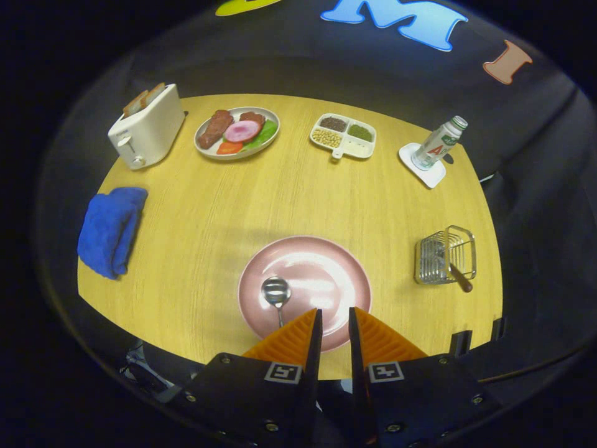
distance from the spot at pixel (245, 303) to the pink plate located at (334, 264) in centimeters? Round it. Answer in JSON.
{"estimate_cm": 15}
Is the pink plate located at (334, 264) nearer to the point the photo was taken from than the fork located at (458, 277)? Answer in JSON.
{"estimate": false}
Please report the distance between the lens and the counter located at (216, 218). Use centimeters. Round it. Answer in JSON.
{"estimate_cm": 34}
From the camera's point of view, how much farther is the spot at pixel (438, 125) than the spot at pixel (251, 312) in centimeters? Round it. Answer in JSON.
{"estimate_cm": 25}
